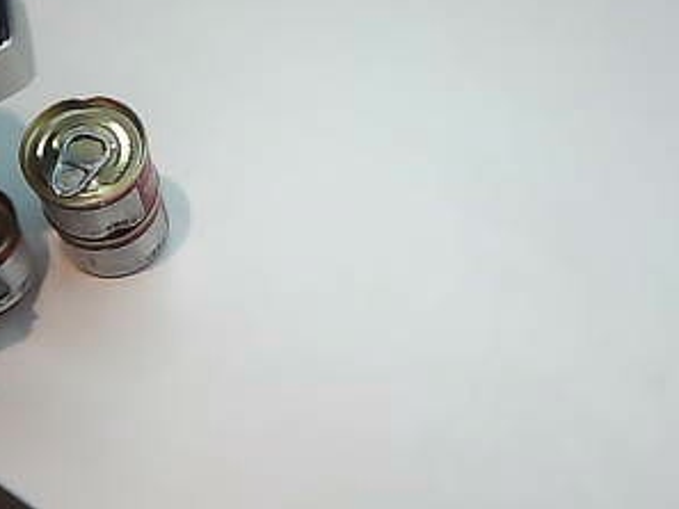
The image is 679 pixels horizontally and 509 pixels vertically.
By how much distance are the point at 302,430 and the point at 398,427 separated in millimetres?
41

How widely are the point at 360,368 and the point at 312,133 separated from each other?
128mm

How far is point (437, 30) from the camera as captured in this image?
0.550 metres

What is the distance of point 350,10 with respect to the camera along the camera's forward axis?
21.92 inches

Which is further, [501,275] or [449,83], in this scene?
[449,83]

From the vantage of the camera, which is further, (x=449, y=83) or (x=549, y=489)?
(x=449, y=83)

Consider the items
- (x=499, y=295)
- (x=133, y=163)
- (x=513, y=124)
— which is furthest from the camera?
(x=513, y=124)

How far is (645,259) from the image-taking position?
48.9 centimetres

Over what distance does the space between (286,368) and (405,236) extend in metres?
0.087

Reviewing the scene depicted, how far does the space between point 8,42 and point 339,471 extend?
0.220 meters

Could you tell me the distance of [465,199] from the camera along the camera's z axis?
503 millimetres

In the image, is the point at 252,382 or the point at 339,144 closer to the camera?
the point at 252,382

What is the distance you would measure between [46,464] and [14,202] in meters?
0.136

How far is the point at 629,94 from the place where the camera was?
1.742ft

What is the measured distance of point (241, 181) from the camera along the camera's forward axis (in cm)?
50.8

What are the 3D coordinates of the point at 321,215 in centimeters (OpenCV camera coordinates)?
(-0.9, -1.9, 49.9)

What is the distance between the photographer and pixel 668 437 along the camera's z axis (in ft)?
1.479

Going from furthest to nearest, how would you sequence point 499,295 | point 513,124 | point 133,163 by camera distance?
point 513,124 → point 499,295 → point 133,163

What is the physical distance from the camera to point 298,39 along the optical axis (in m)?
0.548

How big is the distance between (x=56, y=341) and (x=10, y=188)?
88 millimetres

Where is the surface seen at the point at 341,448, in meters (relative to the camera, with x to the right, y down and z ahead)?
(0.001, 0.083, 0.447)

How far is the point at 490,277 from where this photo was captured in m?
0.485

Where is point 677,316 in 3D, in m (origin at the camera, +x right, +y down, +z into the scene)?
(0.149, 0.027, 0.476)
